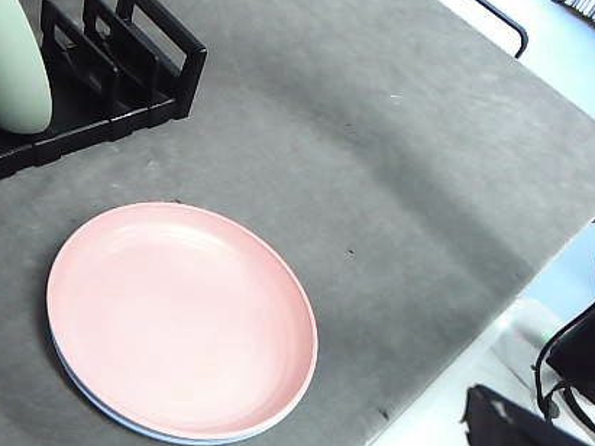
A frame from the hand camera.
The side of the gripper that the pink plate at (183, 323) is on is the left.
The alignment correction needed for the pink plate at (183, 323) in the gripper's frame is 0.035 m left and 0.153 m down.
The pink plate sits 0.494 m from the camera.
